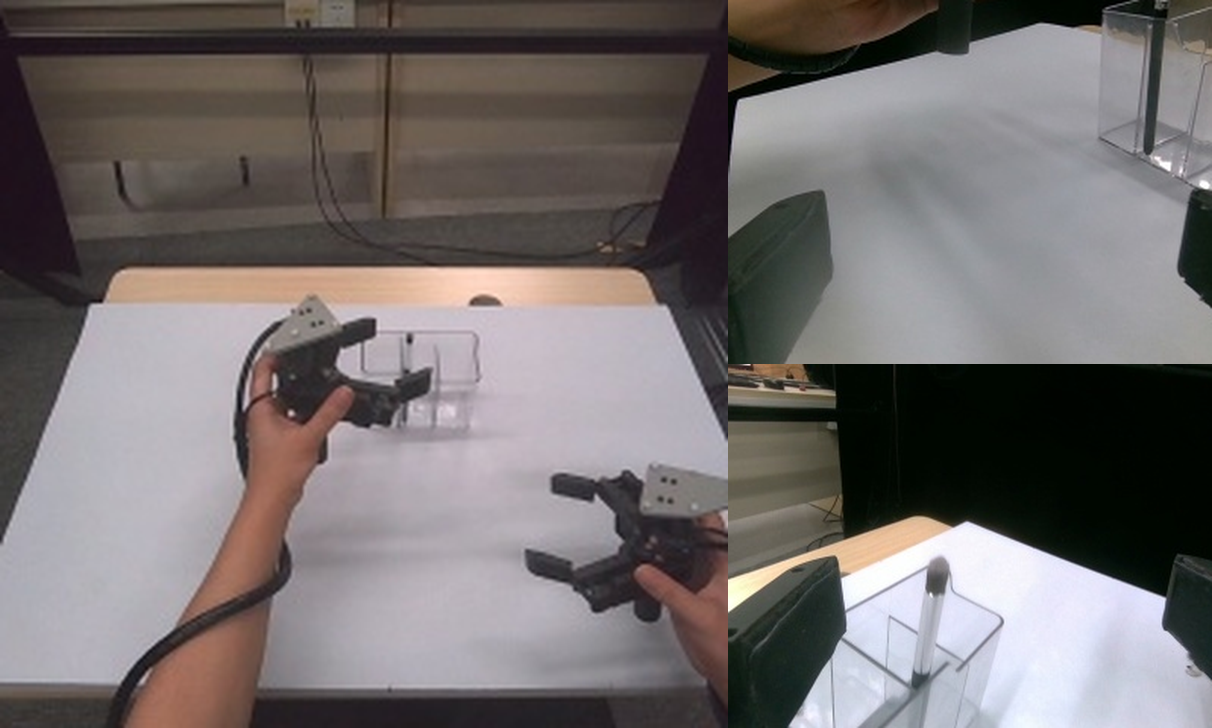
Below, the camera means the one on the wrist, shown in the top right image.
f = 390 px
What's the camera's distance to the organizer at (1211, 92) (centimeters)? Roughly is fine. Reply in plain English. Answer: The estimated depth of the organizer at (1211, 92) from the camera is 22 cm.
From this vantage point, how far off is the spot at (910, 125) (centimeters)? Roughly is fine. Reply in plain English. Answer: The depth of the spot at (910, 125) is 39 cm.
I want to know how far the spot at (952, 175) is from the camera. (Unit: centimeters) Roughly is fine. Reply in plain English. Answer: From where the picture was taken, the spot at (952, 175) is about 30 cm away.
